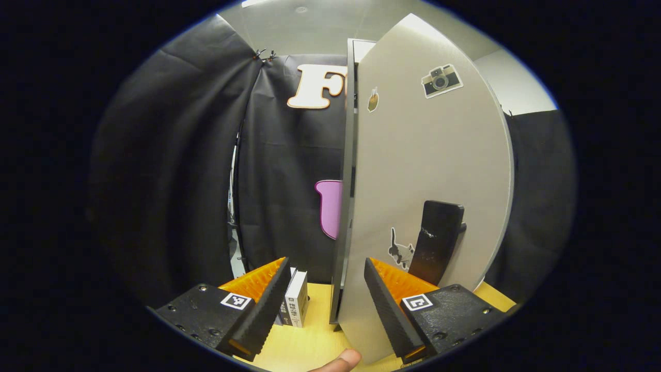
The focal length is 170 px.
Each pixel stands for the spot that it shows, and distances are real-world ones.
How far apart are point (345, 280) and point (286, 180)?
49.1cm

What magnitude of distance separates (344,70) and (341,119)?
0.323m

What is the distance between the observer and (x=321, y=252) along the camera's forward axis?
693mm

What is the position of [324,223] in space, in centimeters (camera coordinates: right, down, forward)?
(-2.3, 16.8, 67.5)

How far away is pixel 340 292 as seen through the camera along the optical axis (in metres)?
0.322

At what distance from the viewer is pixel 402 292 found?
79 mm

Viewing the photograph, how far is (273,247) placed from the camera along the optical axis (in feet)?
2.238

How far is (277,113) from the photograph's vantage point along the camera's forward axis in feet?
2.064

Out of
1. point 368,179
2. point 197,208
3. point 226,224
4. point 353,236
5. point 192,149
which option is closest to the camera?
point 368,179

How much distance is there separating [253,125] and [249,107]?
10.8cm

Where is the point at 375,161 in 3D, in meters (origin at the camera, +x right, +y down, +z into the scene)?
(0.067, -0.045, 0.235)

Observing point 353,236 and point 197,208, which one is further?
point 197,208

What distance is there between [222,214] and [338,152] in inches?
21.14

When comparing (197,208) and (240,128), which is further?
(240,128)

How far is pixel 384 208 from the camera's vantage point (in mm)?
209

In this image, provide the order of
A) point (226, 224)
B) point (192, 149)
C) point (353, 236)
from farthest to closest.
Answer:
point (226, 224) → point (192, 149) → point (353, 236)

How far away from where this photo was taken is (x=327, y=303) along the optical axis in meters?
0.559

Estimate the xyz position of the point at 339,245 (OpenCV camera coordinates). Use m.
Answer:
(0.018, 0.124, 0.300)

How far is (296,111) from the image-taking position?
0.625 metres

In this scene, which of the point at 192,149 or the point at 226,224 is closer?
the point at 192,149

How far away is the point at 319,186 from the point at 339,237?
0.385 m

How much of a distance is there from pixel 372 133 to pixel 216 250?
2.223ft

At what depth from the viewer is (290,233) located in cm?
68.2
